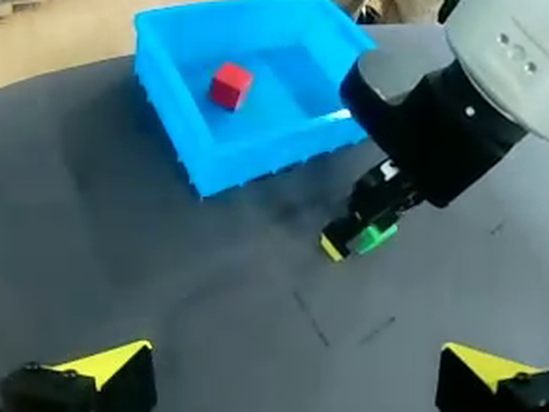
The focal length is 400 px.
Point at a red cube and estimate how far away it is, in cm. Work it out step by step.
Position in the image: (229, 87)
Edge pixels: (221, 107), (238, 65)
Span in pixels = √((238 − 221)² + (107 − 65)²) = 45 px
Actual span ≈ 4.2 cm
Distance from the camera = focal length × actual span / span in pixels = 400 × 4.2 / 45 = 37.3 cm
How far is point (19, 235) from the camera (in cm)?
24.4
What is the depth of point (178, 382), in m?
0.239
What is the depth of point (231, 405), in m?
0.243
